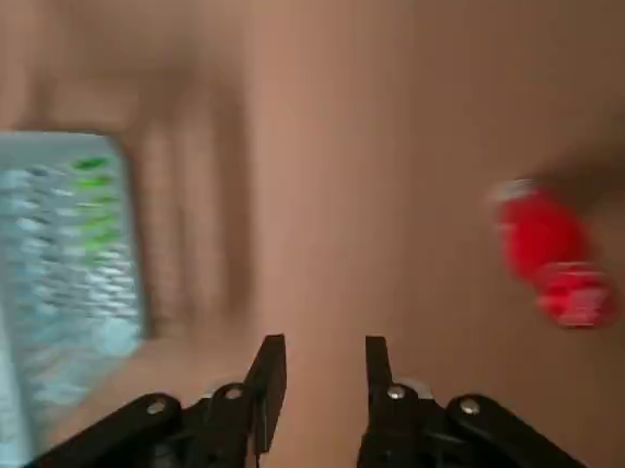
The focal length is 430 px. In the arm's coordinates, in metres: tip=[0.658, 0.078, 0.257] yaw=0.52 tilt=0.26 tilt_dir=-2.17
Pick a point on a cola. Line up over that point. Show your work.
Cola: pixel (551, 260)
Going straight down, the gripper lands at: (405, 206)
Offset right in the image: about 0.098 m
Offset up in the image: about 0.004 m
Image right, in the arm's axes = (cos(yaw), sin(yaw)) = (cos(0.52), sin(0.52)) = (0.868, 0.497)
Image up, in the arm's axes = (-sin(yaw), cos(yaw)) = (-0.497, 0.868)
Move = offset right * image right + offset up * image up = 0.098 * (0.868, 0.497) + 0.004 * (-0.497, 0.868) = (0.083, 0.052) m
Target = tip + move = (0.658, 0.078) + (0.083, 0.052) = (0.741, 0.130) m
Distance to move = sqrt(0.083^2 + 0.052^2) = 0.098 m
Lined up before the move (within 0.02 m)? 0.098 >= 0.02, so no
